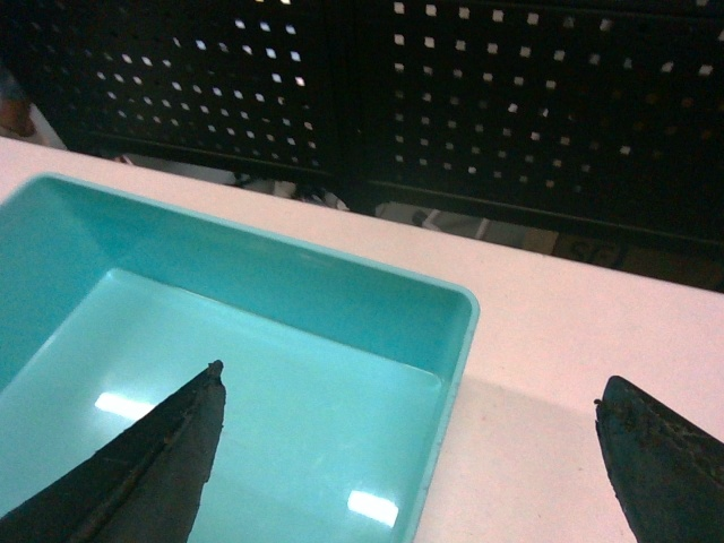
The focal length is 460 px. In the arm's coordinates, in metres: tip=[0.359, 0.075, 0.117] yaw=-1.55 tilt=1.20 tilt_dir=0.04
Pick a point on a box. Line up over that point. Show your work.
Box: at (226, 341)
Where the gripper would land: (406, 501)
Error right in the image: about -0.132 m
Error up in the image: about 0.136 m
Image right, in the arm's axes = (cos(yaw), sin(yaw)) = (cos(-1.55), sin(-1.55)) = (0.021, -1.000)
Image up, in the arm's axes = (-sin(yaw), cos(yaw)) = (1.000, 0.021)
Move = error right * image right + error up * image up = -0.132 * (0.021, -1.000) + 0.136 * (1.000, 0.021) = (0.133, 0.135) m
New position = tip + move = (0.359, 0.075) + (0.133, 0.135) = (0.492, 0.210) m
Length of the move = sqrt(0.133^2 + 0.135^2) = 0.190 m
Lined up before moving (within 0.02 m)? 0.190 >= 0.02, so no
